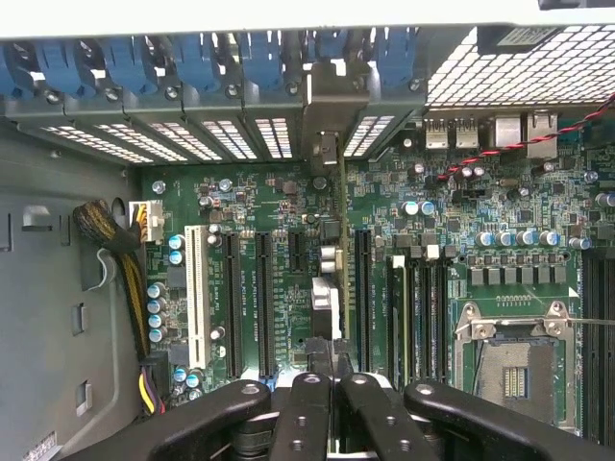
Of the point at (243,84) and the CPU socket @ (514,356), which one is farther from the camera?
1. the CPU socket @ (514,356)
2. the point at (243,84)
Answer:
1.
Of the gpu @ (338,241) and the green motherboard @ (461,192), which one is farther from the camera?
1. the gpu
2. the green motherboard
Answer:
2.
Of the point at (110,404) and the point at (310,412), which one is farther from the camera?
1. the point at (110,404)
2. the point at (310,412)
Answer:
1.
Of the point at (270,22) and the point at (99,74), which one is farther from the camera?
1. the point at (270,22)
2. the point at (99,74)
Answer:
2.
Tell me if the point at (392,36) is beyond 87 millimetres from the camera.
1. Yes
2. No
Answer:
1.
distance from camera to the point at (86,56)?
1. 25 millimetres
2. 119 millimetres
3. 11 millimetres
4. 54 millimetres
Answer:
2.
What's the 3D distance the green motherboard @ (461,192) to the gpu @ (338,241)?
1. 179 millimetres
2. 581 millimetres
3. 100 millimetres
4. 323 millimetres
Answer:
3.
